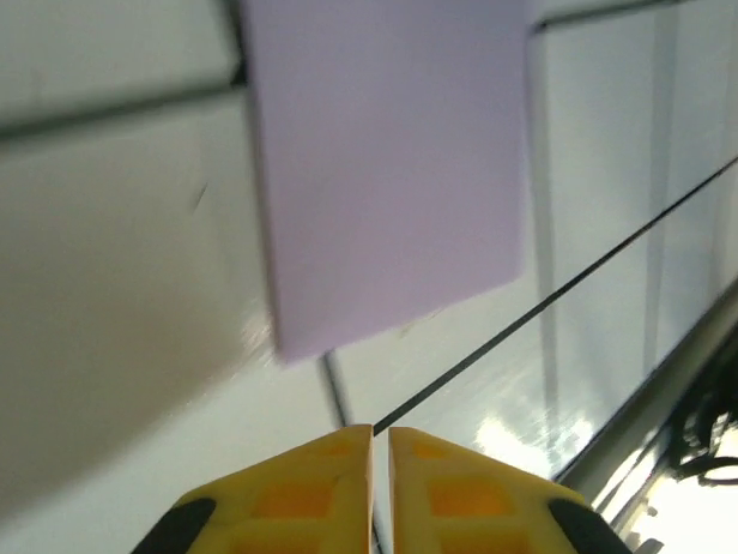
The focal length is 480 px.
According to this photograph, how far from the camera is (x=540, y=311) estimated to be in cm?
19.3

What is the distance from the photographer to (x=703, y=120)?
0.864ft

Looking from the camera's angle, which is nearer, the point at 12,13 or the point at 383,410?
the point at 12,13

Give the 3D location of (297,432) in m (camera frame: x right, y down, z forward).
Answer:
(-0.019, 0.041, 0.127)

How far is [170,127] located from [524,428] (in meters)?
0.180

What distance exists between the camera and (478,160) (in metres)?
0.151

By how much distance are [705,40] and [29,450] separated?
0.324 m

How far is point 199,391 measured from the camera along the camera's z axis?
0.351ft

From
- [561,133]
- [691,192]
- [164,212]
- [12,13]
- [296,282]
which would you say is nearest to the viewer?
[12,13]

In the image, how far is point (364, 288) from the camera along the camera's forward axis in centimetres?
13.2

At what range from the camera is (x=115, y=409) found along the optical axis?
0.316 ft

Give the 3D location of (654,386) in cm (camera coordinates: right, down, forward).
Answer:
(18.1, 7.0, 29.7)

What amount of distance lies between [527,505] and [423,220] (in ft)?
0.299

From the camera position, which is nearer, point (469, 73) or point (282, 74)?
point (282, 74)

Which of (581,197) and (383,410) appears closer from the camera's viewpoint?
(383,410)

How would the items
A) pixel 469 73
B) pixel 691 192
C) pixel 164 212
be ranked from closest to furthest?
pixel 164 212
pixel 469 73
pixel 691 192

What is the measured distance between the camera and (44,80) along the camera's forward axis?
0.258 feet

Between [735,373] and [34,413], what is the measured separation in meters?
0.450

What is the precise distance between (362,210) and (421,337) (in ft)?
0.156

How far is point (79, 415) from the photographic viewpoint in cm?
9.2

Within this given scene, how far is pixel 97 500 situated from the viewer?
98 mm

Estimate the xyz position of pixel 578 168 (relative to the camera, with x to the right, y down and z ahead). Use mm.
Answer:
(84, -44, 189)

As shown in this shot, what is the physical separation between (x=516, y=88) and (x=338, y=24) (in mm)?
72
